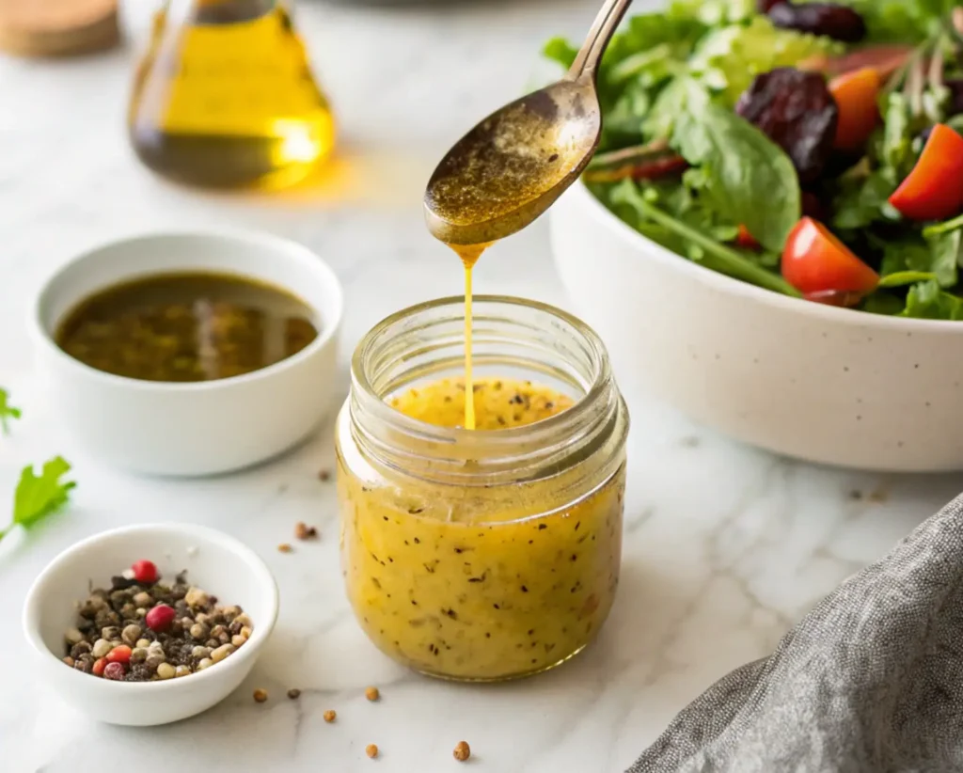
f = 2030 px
Operator: How far should the jaws open to grab the small white bowl seen at column 190, row 406, in cm?
Robot: 8.3
Operator: check: width of the bowl of peppercorn seen at column 150, row 622 < 4 cm?
Robot: No
Operator: Check whether the width of the jar of vinaigrette seen at column 481, row 492 is under 4 cm.
Robot: No
